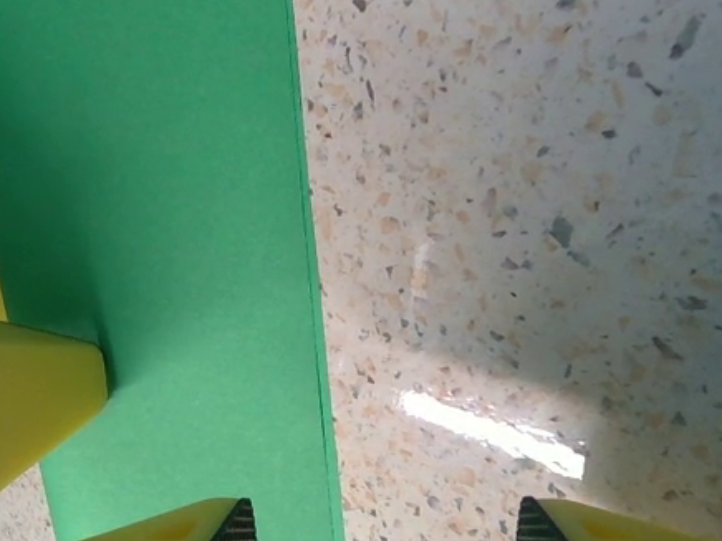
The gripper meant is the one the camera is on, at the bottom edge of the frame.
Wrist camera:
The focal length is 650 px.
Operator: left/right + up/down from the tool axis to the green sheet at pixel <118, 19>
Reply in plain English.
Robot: Go 54 mm to the left and 64 mm up.
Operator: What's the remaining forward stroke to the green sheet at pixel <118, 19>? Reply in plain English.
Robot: Something like 72 mm.
